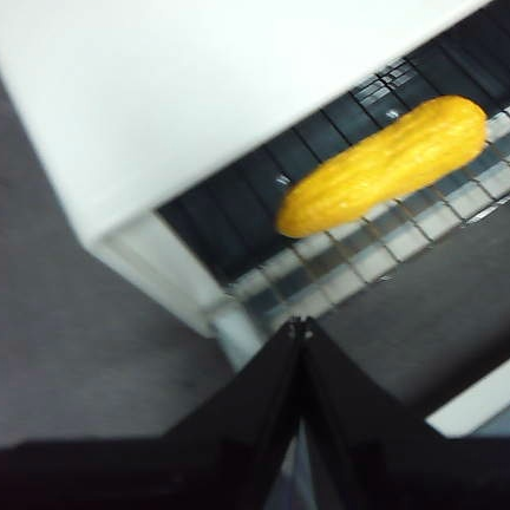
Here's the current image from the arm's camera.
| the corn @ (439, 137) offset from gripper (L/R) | right: 0.07m |
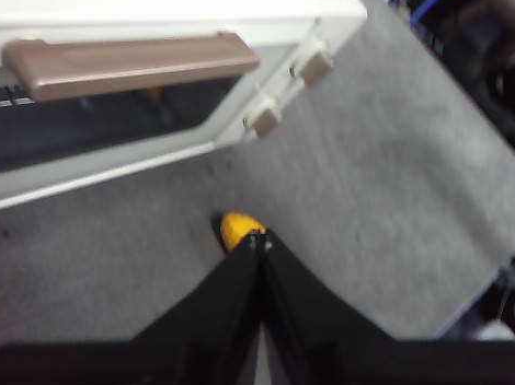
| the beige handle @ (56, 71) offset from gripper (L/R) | left: 0.08m |
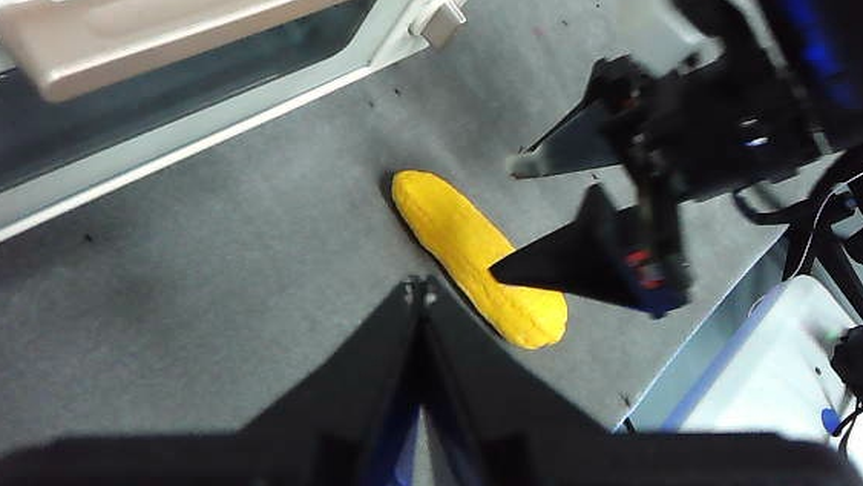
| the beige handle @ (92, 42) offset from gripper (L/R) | left: 0.09m |
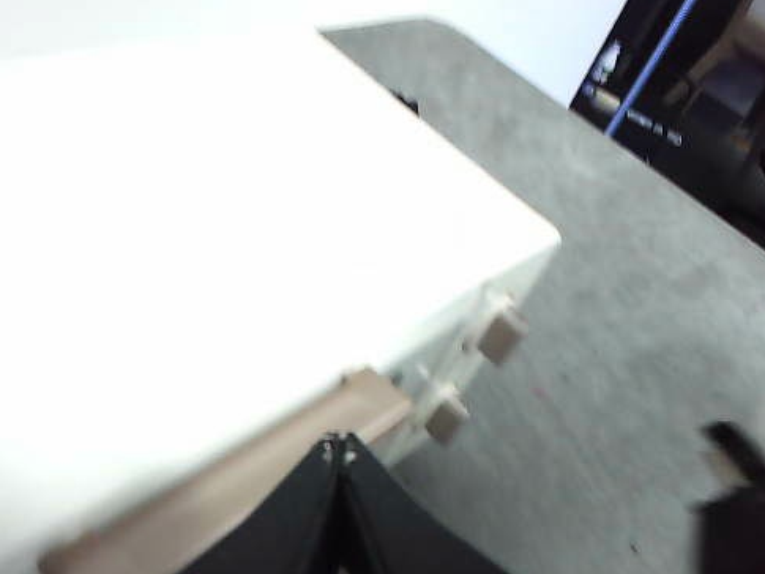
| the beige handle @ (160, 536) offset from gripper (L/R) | left: 0.05m |
